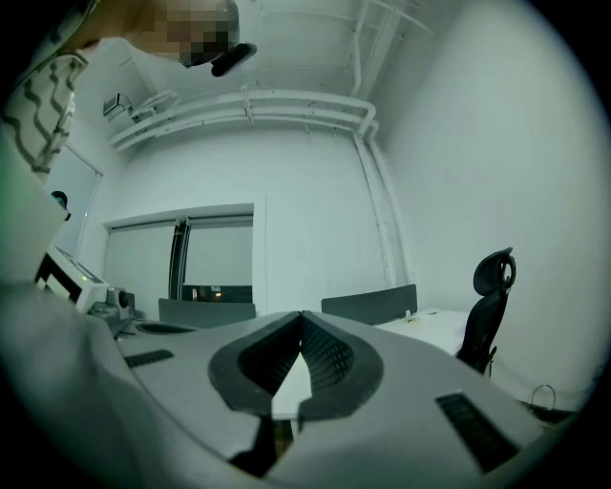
Can you see whether the point at 211,254 or the point at 278,144 is farther from the camera? Return JSON.
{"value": "point at 278,144"}

So how far away from us is the point at 326,154 in this picture? (Unit: meters) Return JSON.
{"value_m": 1.41}

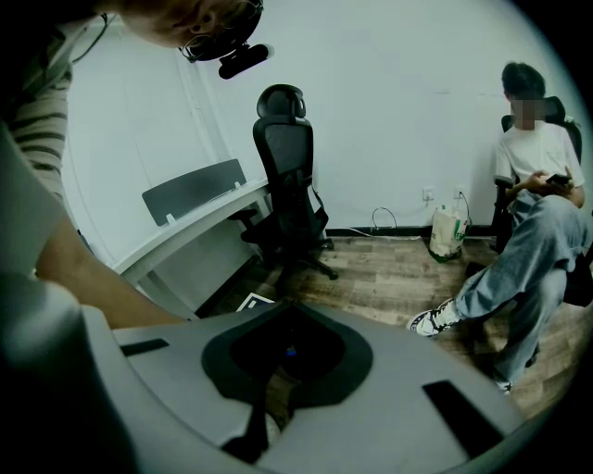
Can you see whether the point at 221,125 or the point at 302,176 is farther from the camera? Return JSON.
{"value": "point at 221,125"}

So how far away from us is the point at 212,298 in this picture? (Unit: meters) Return JSON.
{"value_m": 1.02}

